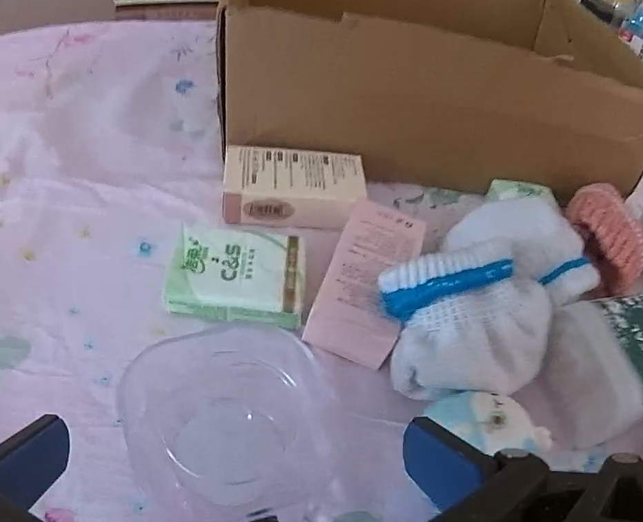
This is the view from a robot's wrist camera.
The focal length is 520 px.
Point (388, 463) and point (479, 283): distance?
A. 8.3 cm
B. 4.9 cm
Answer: A
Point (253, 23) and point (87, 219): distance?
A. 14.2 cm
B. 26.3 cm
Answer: A
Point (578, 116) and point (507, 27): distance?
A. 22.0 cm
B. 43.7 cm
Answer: A
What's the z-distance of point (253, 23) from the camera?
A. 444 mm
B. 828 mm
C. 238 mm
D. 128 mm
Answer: C
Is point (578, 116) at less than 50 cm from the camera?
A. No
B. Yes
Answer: B
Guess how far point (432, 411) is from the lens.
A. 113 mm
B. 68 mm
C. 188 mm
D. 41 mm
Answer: C
